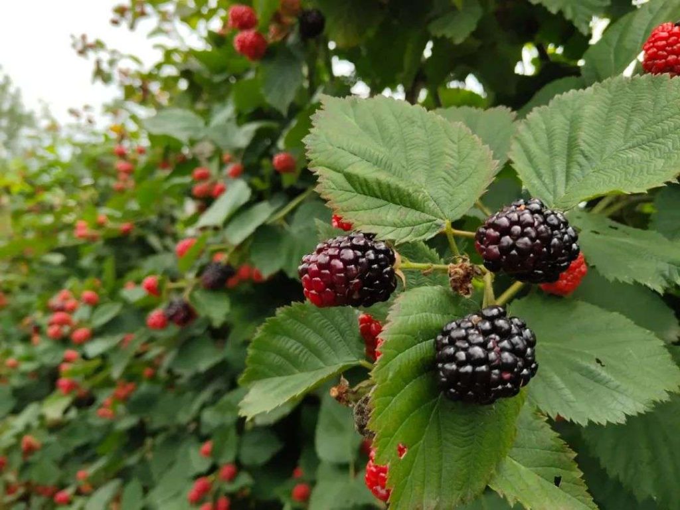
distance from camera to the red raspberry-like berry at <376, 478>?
194 millimeters

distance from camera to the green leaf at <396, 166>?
193 millimeters

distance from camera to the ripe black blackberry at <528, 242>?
166 millimeters

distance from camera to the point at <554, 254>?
169 millimeters

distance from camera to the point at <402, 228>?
181 millimeters

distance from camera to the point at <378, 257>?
174 millimeters

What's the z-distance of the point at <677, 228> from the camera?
218 millimeters

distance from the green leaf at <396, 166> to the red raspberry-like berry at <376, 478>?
84 millimeters

